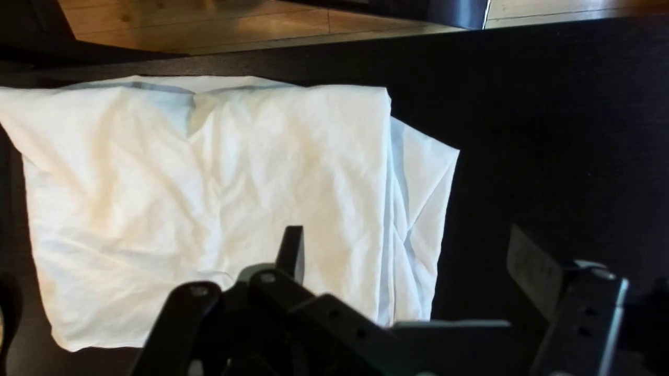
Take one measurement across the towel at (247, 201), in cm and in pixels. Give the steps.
Actual size ≈ 39.5 cm
Edge pixels: (29, 220), (450, 185)
Apparent size = √((450 - 29)² + (220 - 185)²) = 422 px
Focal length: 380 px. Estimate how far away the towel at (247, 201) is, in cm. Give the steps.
Depth = focal length × actual size / apparent size = 380 × 39.5 / 422 = 35.6 cm
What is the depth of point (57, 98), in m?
0.332
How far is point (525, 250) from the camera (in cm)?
14.7
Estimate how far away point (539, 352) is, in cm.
7.6
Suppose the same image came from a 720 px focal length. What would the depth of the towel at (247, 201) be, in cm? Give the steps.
Depth = focal length × actual size / apparent size = 720 × 39.5 / 422 = 67.4 cm
